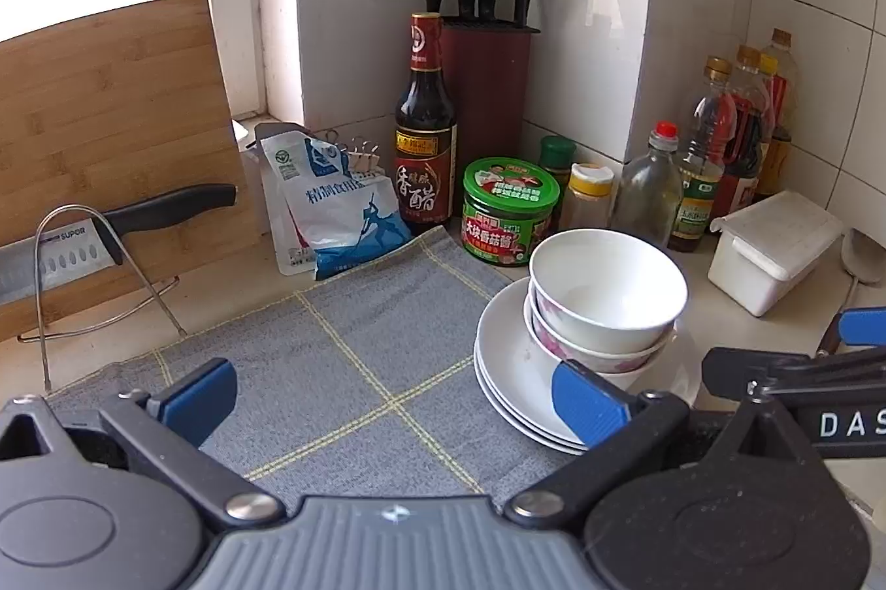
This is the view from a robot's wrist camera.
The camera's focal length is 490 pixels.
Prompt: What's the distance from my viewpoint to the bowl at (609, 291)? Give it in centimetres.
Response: 34.6 cm

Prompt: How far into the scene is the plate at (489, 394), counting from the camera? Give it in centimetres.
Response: 33.9 cm

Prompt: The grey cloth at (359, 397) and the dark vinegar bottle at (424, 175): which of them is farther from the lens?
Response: The dark vinegar bottle

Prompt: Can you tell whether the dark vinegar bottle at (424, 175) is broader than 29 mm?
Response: Yes

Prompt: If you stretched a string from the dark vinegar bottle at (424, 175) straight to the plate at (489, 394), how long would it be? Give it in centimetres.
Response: 25.0 cm

